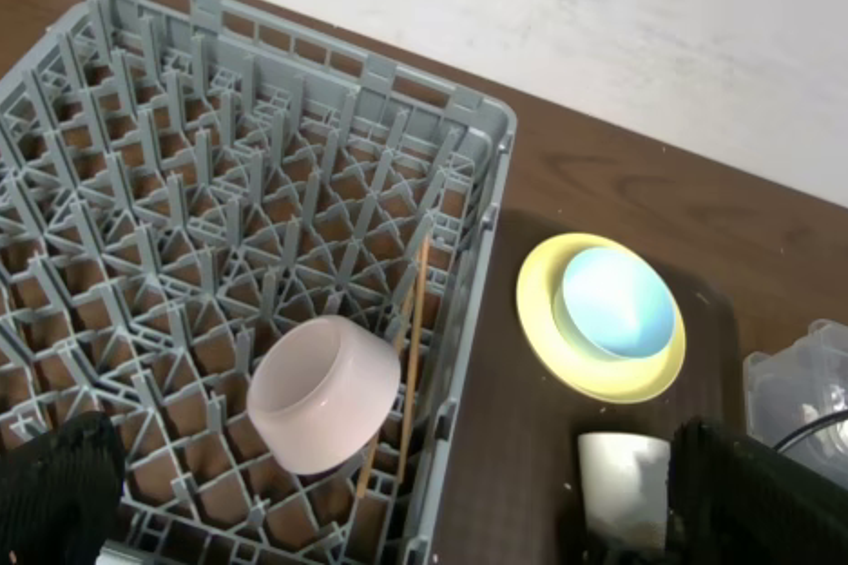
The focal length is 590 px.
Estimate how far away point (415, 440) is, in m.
0.496
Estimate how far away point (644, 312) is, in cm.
60.0
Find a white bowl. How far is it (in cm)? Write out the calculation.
Position in the image: (323, 390)
Endpoints: (268, 445), (377, 336)
Apparent size = sqrt((377 - 268)^2 + (445 - 336)^2) = 154 px
Physical size ≈ 10.7 cm
Depth = focal length * physical size / apparent size = 590 * 10.7 / 154 = 41.0 cm
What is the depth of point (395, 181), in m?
0.640
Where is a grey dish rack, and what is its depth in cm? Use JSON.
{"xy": [187, 192], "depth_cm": 57.7}
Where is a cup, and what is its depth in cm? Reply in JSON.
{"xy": [622, 457], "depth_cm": 48.9}
